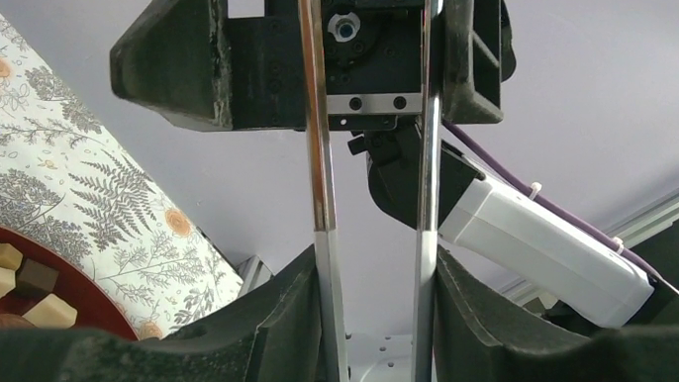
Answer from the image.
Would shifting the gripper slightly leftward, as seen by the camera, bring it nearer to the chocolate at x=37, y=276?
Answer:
yes
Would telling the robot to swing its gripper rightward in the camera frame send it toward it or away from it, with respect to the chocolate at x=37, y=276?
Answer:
away from it
